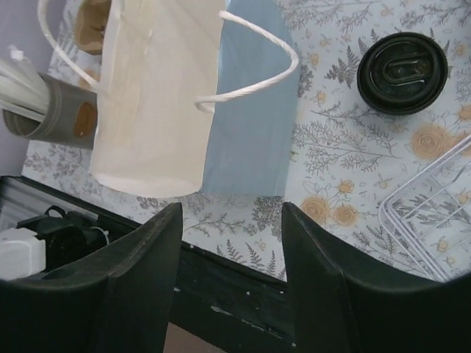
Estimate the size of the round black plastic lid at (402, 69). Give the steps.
Actual span ≈ 8.8 cm
Endpoints: (402, 32), (402, 115)
Apparent span = 115 - 32 = 83 px
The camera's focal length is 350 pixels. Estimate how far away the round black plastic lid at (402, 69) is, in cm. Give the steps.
Distance from the camera = focal length * actual span / apparent span = 350 * 8.8 / 83 = 37.1 cm
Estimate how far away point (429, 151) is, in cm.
43.4
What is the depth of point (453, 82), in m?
0.430
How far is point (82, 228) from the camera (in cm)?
57.2
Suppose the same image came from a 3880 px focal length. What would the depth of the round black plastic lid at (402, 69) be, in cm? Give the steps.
Distance from the camera = focal length * actual span / apparent span = 3880 * 8.8 / 83 = 411.4 cm
